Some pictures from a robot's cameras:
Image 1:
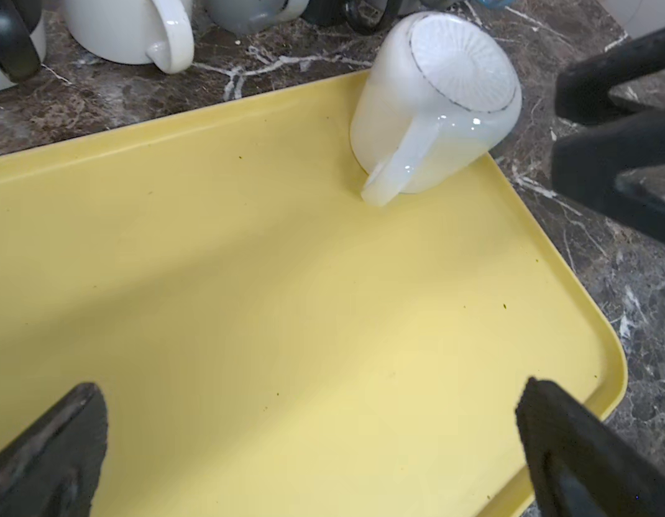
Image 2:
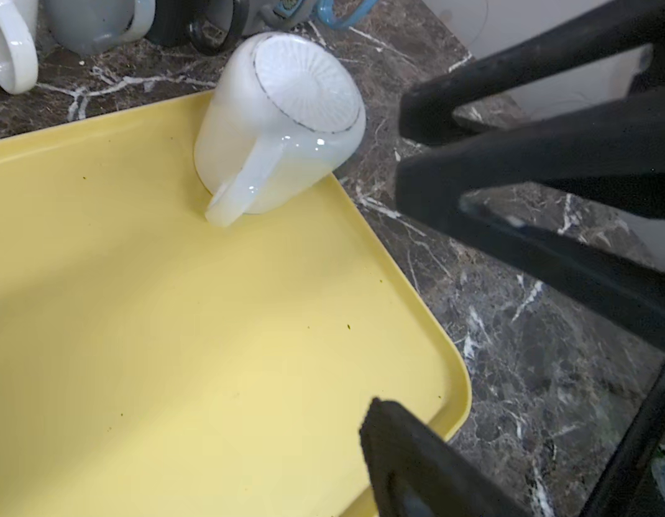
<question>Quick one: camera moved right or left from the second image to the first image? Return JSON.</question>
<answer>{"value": "left"}</answer>
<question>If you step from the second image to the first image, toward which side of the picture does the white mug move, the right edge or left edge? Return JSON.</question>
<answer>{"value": "right edge"}</answer>
